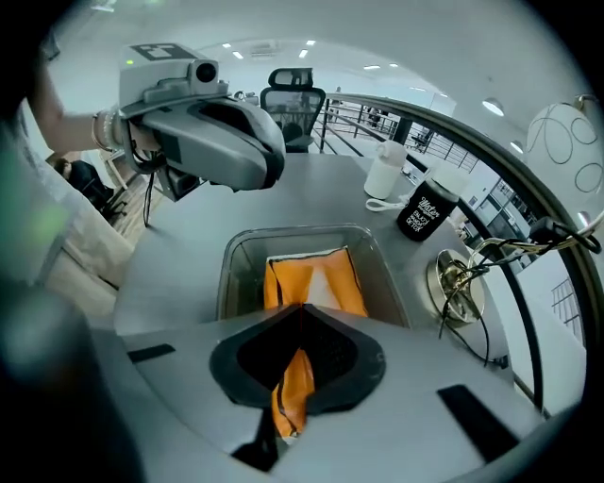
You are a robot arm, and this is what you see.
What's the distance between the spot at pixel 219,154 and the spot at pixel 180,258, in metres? about 0.232 m
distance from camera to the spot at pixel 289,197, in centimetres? about 30.9 cm
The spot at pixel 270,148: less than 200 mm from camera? yes
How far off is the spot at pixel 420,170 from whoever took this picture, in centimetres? about 49.0 cm
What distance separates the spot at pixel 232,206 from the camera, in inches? about 11.1 in
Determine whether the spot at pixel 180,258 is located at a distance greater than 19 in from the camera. no
